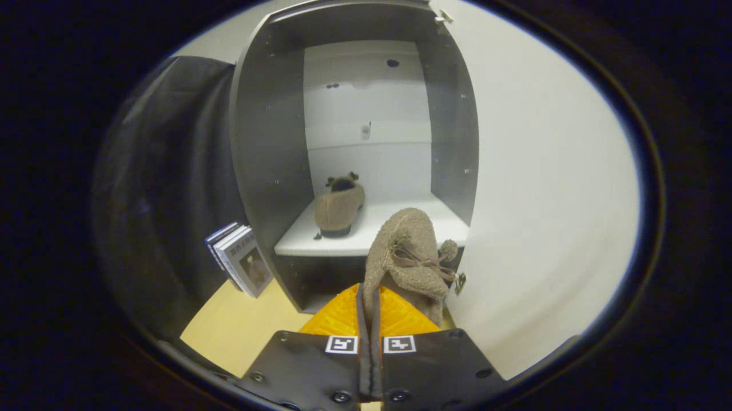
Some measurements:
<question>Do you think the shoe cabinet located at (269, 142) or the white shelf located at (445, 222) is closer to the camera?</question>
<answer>The shoe cabinet</answer>
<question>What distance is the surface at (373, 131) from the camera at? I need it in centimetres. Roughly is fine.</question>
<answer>47 cm</answer>
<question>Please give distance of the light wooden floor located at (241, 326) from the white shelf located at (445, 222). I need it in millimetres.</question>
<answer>635 mm</answer>
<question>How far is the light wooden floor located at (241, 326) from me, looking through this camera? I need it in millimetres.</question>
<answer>341 mm</answer>
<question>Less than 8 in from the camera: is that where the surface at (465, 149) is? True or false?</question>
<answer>False</answer>
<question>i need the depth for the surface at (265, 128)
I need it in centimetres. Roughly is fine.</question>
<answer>27 cm</answer>
